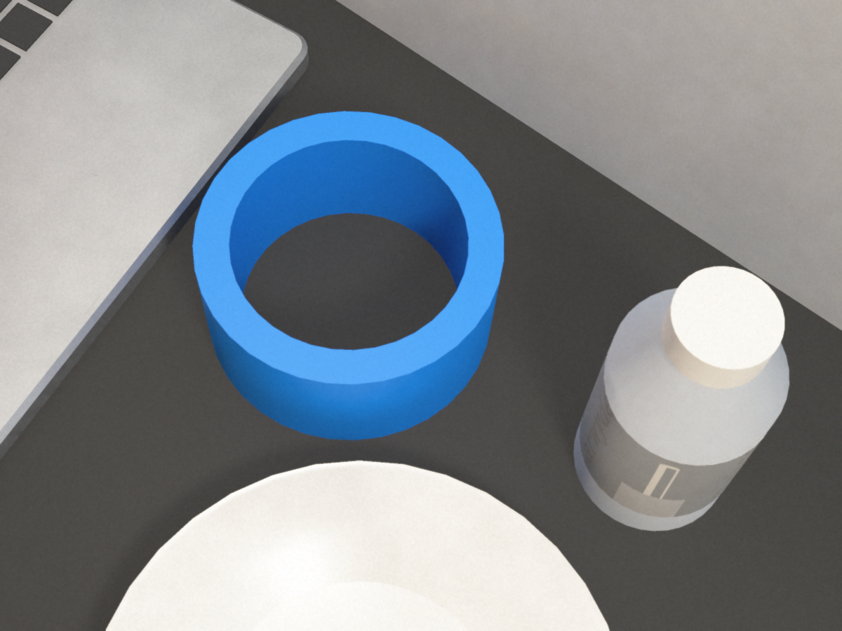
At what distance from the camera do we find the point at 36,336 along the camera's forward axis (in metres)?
0.45

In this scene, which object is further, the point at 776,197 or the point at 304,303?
the point at 304,303

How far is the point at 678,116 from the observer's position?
0.45 m

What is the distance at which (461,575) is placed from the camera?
42.5cm

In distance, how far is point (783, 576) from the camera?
0.44 metres

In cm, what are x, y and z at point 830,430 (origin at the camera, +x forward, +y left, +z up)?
(46.1, -13.9, -3.9)

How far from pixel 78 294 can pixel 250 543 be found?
0.11 metres

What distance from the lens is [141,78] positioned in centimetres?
49.8

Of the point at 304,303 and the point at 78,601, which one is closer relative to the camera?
the point at 78,601

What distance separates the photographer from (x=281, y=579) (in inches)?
16.72

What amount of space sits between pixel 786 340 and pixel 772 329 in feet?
0.41

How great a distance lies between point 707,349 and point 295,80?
222 millimetres

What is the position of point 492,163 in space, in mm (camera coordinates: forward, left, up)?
(502, -27, 56)

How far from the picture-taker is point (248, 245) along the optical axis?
46.3cm

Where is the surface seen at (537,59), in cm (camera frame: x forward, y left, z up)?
(47.5, -4.1, 8.9)

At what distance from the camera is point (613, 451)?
1.331 feet

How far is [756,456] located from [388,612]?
0.442 feet

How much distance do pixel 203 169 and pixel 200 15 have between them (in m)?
0.07

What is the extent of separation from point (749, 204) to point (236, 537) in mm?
202

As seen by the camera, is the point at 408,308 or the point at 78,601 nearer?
the point at 78,601

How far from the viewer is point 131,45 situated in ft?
1.66
